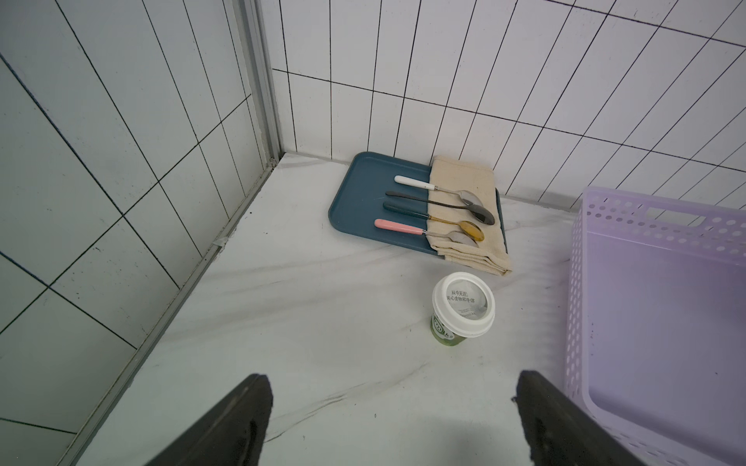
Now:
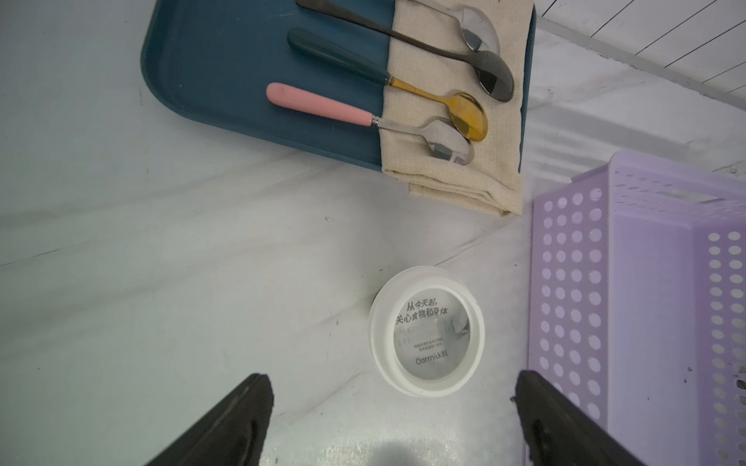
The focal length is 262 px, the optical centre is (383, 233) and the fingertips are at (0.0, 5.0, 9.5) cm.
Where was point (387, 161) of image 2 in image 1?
[432, 243]
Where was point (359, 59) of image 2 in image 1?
[414, 210]
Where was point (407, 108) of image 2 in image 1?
[439, 227]
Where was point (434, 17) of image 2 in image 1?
[447, 195]
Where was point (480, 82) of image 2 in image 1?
[475, 217]
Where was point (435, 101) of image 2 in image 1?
[453, 224]
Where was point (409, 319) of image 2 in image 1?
[453, 299]
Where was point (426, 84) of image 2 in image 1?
[448, 218]
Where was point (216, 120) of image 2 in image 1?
[353, 232]
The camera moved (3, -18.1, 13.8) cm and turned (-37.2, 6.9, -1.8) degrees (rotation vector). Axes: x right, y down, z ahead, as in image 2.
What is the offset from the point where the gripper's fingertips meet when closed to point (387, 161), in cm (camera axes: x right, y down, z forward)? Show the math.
Match in image 1: (432, 243)
Lens distortion: small
Without the rotation = (432, 243) rotated by (37.2, -6.9, 1.8) degrees = (408, 52)
Parallax in y = 52 - 161 = -109 px
Pixels from centre = 52 - 233 = -181 px
Depth = (focal length * move down - pixels from centre * move ahead) / parallax = (262 * (-18.1) - (-181) * 13.8) / (-109) = (-4742.2 - (-2497.8)) / (-109) = -2244.4 / (-109) = 20.6 cm
Right of the camera: about 0.3 cm
Down from the camera: about -5.3 cm
From the fingertips = (right, down, depth) - fingertips = (0.3, -5.3, 20.6) - (0.0, 5.0, 9.5) = (0.3, -10.3, 11.1) cm
If I closed now, would that point be between the fingertips? no
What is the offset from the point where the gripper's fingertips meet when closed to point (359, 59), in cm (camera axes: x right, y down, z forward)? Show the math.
Match in image 1: (414, 210)
Lens distortion: small, but non-square pixels can throw off triangulation
Estimated depth: about 21.3 cm
Right of the camera: about -2.0 cm
Down from the camera: about -13.3 cm
From the fingertips = (right, down, depth) - fingertips = (-2.0, -13.3, 21.3) - (0.0, 5.0, 9.5) = (-2.0, -18.3, 11.8) cm
If I closed now, would that point be between the fingertips? no
